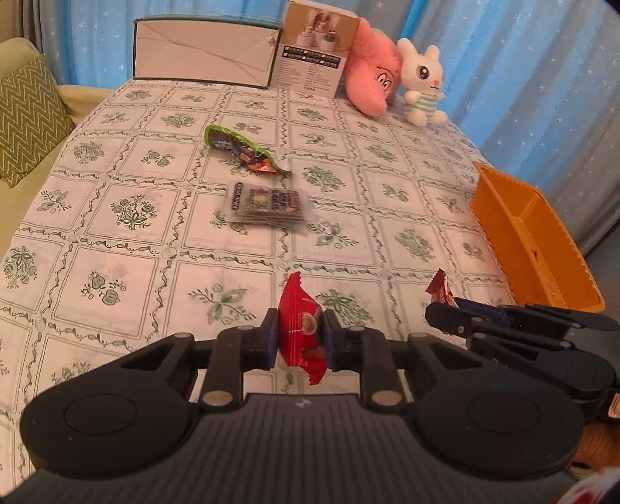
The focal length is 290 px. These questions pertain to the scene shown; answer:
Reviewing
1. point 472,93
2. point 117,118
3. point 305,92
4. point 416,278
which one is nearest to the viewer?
point 416,278

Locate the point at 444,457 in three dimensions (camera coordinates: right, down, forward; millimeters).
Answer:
(27, 41, 39)

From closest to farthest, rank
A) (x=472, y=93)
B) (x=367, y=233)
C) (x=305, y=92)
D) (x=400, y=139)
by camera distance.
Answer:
1. (x=367, y=233)
2. (x=400, y=139)
3. (x=305, y=92)
4. (x=472, y=93)

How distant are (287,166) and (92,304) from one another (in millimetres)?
258

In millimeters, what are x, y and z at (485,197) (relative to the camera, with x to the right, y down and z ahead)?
(267, -69, 358)

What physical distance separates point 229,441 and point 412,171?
43.4 centimetres

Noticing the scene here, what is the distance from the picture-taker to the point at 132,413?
4.8 centimetres

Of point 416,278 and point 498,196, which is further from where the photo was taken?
point 498,196

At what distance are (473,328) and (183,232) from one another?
0.24 meters

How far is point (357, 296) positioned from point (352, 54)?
0.49 meters

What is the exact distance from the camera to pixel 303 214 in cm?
30.0

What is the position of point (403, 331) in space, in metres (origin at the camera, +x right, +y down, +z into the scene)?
(0.089, 0.076, 0.238)

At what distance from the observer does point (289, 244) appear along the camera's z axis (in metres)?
0.27

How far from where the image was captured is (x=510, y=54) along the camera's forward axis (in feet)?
1.80

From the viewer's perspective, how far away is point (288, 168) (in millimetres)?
336

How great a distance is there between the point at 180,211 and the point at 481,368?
267mm

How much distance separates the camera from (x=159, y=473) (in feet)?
0.12

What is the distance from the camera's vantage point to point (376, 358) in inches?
3.12

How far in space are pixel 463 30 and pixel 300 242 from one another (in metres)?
0.75

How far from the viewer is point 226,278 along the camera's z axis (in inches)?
9.06

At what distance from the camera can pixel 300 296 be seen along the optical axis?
151mm

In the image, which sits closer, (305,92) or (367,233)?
(367,233)

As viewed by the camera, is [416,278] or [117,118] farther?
[117,118]
